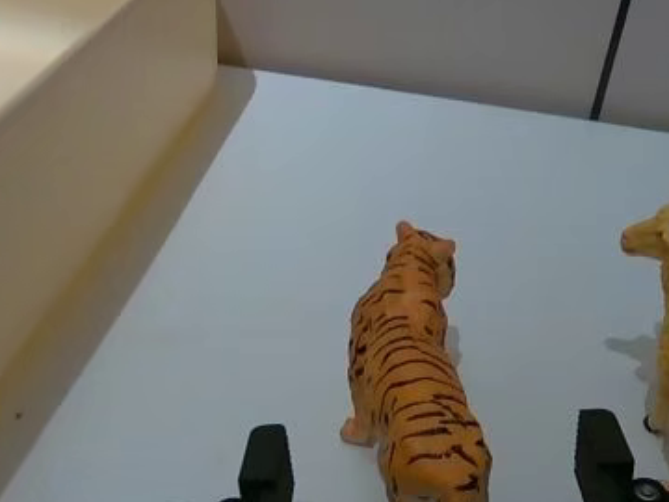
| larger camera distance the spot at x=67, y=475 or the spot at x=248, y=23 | the spot at x=248, y=23 |
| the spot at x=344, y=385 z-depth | 228 mm |
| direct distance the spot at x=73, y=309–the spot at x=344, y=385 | 95 mm |
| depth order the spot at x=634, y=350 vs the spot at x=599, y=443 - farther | the spot at x=634, y=350 |
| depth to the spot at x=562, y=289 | 268 mm |
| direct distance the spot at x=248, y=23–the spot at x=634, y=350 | 242 mm |
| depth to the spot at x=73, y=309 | 252 mm |
